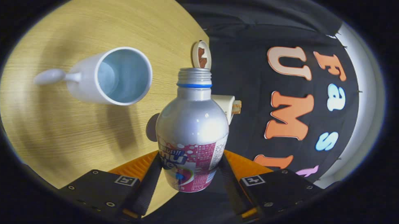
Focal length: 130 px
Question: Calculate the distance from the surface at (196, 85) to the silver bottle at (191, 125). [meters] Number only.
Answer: 0.035

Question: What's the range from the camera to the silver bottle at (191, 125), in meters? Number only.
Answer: 0.097

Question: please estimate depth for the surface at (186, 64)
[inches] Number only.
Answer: 18.1

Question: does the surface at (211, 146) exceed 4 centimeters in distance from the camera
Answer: yes

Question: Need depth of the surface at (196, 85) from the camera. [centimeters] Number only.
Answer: 9.9

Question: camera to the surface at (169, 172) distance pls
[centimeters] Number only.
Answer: 12.3

